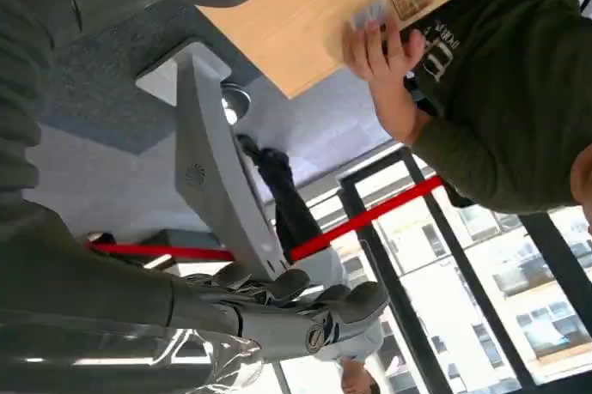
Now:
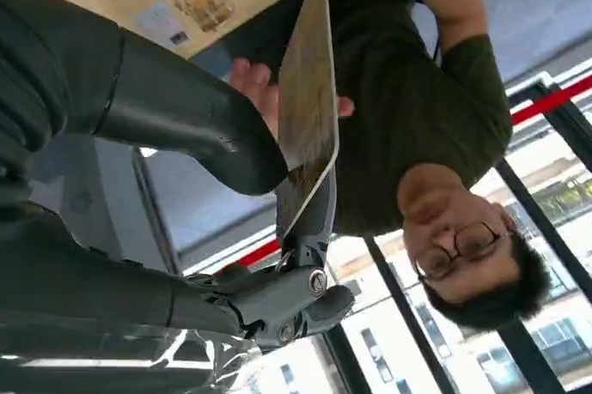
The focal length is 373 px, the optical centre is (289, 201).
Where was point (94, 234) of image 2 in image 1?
[211, 216]
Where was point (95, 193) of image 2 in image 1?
[210, 176]
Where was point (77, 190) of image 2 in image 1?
[191, 172]
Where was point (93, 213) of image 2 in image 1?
[209, 195]
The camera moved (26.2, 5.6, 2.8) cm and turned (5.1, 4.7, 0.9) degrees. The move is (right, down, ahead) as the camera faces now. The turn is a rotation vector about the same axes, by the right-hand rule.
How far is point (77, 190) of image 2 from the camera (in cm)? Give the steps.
In image 1: (191, 172)
Lens distortion: small
Corrected for the turn = (191, 172) rotated by (-5.1, -4.7, -0.9) degrees = (158, 207)
Shift in x = 158 - 77 = 81 px
Pixels from centre = 158 - 289 = -131 px
Depth = (focal length * move right - pixels from centre * move ahead) / shift = (373 * 26.2 - (-131) * 2.8) / 81 = (9772.6 - (-366.8)) / 81 = 10139.4 / 81 = 125.2 cm
